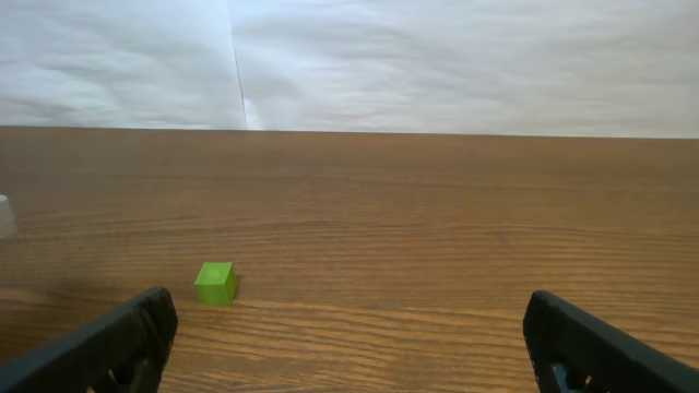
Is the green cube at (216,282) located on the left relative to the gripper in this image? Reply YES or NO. YES
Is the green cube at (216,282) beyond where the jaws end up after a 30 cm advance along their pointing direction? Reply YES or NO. NO
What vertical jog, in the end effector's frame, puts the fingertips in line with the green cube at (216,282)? 13.4 cm down
